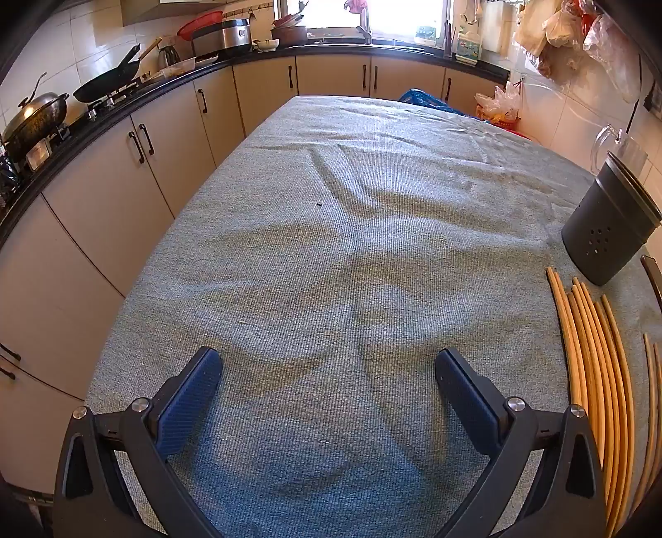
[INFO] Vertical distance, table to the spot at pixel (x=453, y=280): 0.000 metres
